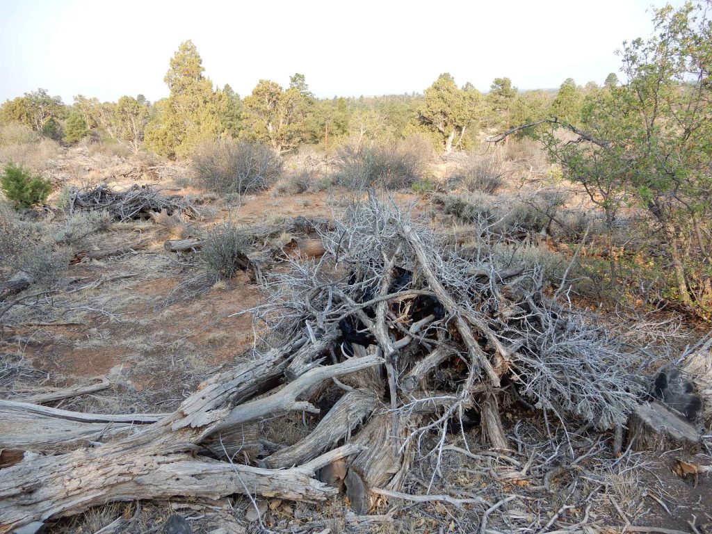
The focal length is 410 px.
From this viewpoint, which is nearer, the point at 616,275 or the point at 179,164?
the point at 616,275

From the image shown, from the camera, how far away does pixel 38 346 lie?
14.0ft

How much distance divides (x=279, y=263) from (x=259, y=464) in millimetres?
4423

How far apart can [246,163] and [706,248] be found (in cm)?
1170

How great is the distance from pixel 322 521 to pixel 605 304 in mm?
4002

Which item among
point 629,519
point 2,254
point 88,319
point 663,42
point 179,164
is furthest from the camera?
point 179,164

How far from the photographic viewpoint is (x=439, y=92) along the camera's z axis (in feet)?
77.0

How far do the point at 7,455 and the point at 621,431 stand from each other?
350 centimetres

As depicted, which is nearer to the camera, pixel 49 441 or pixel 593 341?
pixel 49 441

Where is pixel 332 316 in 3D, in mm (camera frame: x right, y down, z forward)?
(-182, 389, 3225)

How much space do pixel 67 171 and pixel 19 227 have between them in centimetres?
1045

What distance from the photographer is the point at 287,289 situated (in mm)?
3742

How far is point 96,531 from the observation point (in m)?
1.94

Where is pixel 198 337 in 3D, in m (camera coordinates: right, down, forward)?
(-1.72, 0.77, 4.49)

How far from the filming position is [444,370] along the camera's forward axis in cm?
297

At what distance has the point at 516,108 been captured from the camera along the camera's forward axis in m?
23.5

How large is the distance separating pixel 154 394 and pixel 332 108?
26876 mm

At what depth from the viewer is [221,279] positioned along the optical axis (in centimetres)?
604

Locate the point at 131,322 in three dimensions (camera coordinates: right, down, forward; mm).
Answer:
(-2658, 655, 4879)

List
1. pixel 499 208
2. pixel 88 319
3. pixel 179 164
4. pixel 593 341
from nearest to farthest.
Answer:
pixel 593 341 → pixel 88 319 → pixel 499 208 → pixel 179 164

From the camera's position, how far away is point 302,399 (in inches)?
110

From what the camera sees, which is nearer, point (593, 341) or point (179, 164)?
point (593, 341)

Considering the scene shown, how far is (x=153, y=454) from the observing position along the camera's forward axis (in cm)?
208
